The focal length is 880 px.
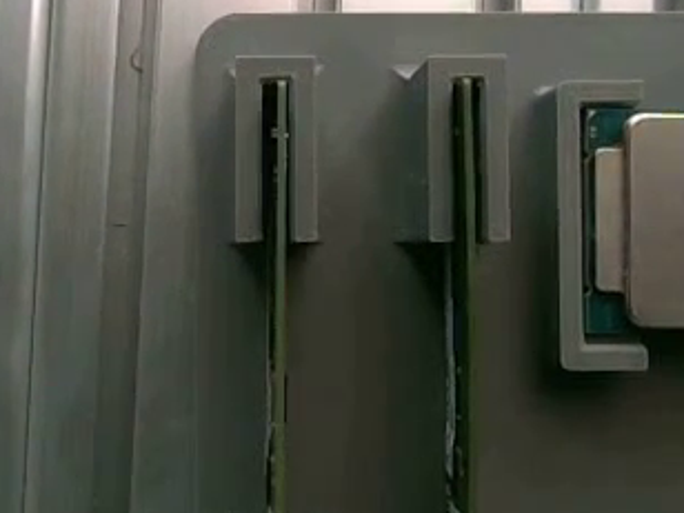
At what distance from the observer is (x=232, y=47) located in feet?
0.613

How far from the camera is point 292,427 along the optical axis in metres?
0.187

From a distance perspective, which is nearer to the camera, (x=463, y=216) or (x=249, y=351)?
(x=463, y=216)

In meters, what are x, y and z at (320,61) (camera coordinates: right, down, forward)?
(-0.005, -0.042, 0.189)

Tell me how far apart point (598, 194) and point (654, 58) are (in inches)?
1.46

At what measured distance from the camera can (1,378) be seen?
186 mm

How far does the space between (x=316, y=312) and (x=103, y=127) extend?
62 millimetres

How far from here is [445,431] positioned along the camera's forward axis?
0.190 metres

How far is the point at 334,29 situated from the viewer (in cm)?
18.9

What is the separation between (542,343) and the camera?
0.192 m

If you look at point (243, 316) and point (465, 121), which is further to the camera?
point (243, 316)

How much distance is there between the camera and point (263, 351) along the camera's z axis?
18.7cm

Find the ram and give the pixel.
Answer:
[278,343]

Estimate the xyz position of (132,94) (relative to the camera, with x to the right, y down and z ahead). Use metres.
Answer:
(-0.046, -0.036, 0.188)

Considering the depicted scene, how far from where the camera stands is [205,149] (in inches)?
7.34

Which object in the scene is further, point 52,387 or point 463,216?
point 52,387

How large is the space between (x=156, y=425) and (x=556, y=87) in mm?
111

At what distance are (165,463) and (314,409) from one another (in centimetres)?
3.4
